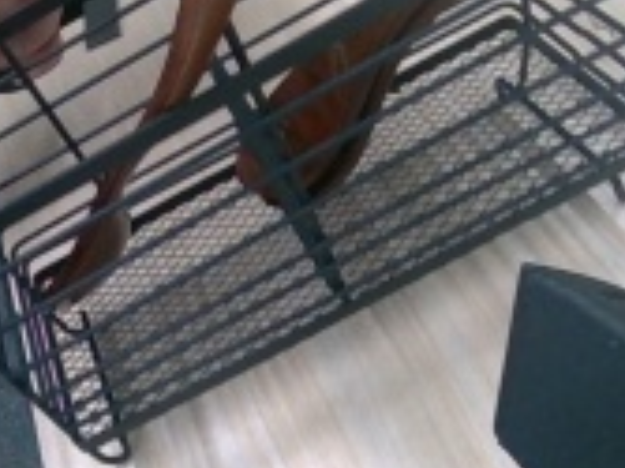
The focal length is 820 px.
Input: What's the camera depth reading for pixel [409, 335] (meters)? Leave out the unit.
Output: 0.283
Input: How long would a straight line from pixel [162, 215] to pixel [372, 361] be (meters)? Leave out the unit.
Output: 0.116
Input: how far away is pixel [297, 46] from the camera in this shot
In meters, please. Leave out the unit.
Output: 0.183
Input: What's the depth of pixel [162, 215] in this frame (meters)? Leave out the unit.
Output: 0.343
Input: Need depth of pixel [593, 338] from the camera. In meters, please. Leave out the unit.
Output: 0.092
